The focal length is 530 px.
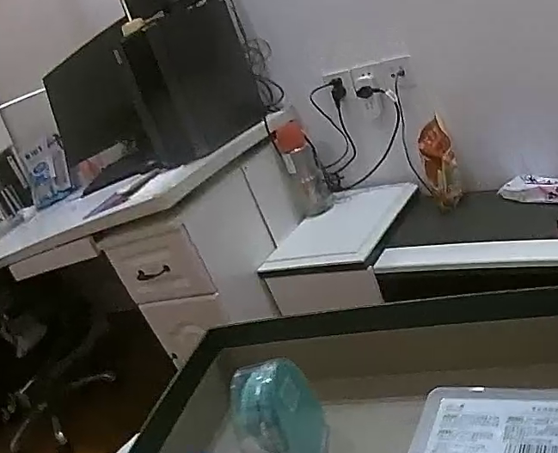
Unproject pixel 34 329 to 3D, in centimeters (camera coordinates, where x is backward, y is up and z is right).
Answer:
(-177.0, -30.3, -90.4)

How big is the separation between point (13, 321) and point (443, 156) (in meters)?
1.506

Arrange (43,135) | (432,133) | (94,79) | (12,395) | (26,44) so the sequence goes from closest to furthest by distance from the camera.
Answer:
1. (432,133)
2. (94,79)
3. (12,395)
4. (26,44)
5. (43,135)

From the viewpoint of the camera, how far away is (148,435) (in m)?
0.308

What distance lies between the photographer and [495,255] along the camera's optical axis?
1.001 m

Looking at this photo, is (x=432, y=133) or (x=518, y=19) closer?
(x=518, y=19)

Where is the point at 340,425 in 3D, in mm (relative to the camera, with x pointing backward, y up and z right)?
(-311, -122, 36)

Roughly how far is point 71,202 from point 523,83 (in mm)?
1463

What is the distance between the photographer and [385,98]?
134.5cm

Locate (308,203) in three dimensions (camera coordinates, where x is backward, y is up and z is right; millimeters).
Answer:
(-1467, 63, 78)

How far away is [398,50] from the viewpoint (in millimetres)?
1277

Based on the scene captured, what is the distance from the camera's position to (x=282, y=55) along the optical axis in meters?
1.446

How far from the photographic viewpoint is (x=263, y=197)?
1.372 metres

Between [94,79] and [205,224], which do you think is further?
[94,79]

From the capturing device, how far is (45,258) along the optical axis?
146.9 cm

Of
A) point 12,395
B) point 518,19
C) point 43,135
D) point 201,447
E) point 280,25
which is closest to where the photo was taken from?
point 201,447

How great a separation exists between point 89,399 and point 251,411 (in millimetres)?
1993

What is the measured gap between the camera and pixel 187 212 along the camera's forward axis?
1.157 metres

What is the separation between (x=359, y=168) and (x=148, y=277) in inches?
25.26

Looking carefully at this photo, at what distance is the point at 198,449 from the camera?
1.105 ft

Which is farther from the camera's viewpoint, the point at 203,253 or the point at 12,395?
the point at 12,395

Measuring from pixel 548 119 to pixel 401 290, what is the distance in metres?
0.555

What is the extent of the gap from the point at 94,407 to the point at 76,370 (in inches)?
10.33
